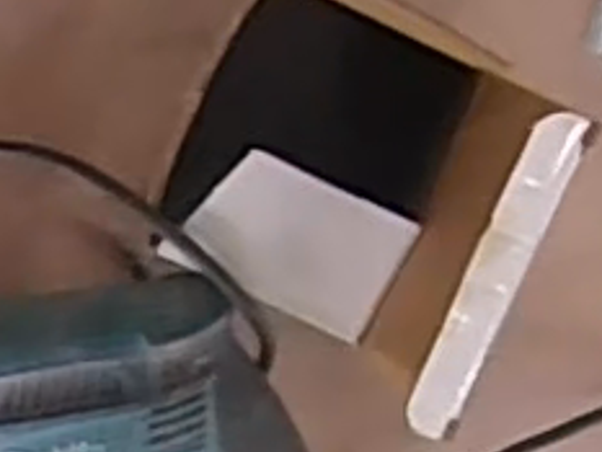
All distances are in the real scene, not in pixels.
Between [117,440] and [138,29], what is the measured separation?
0.545 feet

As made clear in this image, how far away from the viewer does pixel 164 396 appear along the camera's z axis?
0.589 meters

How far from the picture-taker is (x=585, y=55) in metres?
0.665

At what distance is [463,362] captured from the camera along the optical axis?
0.509 m

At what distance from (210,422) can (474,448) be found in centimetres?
14.7

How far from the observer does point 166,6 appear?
0.632m

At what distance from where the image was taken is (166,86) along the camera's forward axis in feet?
2.078

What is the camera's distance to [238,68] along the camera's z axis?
0.578 meters

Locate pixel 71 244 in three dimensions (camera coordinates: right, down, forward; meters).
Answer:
(-0.097, 0.008, 0.648)

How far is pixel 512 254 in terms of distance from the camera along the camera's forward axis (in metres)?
0.508

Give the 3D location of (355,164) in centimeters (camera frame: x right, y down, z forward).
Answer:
(2.0, -2.4, 58.9)

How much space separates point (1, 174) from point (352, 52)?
15.7 centimetres

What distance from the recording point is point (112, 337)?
591 mm

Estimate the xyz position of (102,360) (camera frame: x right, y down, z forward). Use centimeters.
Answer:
(-7.6, 5.1, 59.2)

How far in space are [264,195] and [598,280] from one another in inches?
7.32

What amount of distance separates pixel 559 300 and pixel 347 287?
0.137 m

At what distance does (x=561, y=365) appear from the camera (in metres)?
0.695
